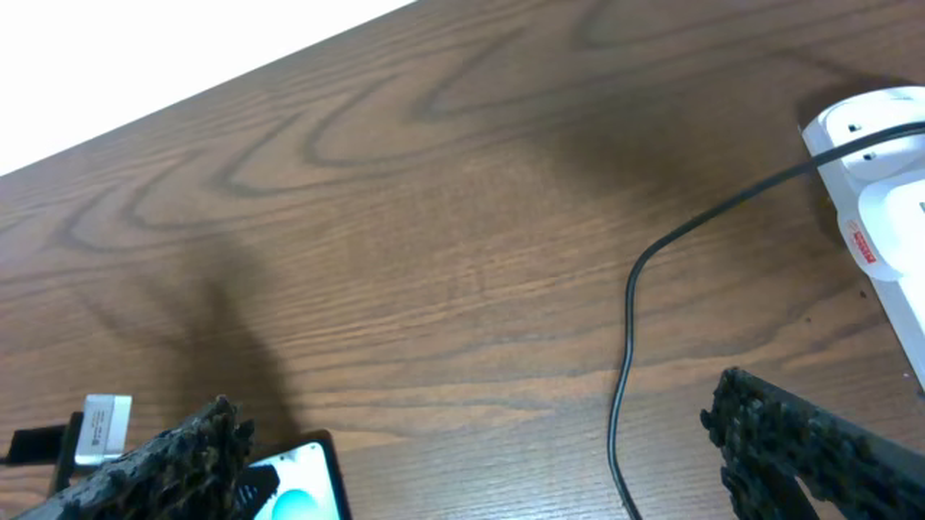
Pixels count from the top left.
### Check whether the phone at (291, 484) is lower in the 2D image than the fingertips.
Yes.

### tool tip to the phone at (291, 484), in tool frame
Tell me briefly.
I'd say 12.4 centimeters to the left, 22.2 centimeters down and 16.9 centimeters forward.

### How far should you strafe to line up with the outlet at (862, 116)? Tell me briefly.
It comes to 22.8 centimeters to the right.

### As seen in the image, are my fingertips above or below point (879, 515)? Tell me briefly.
In the image, the fingertips are above point (879, 515).

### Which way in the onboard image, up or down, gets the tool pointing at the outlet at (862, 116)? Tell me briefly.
Direction: up.

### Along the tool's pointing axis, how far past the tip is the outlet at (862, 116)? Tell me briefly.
Estimated 20.3 centimeters.

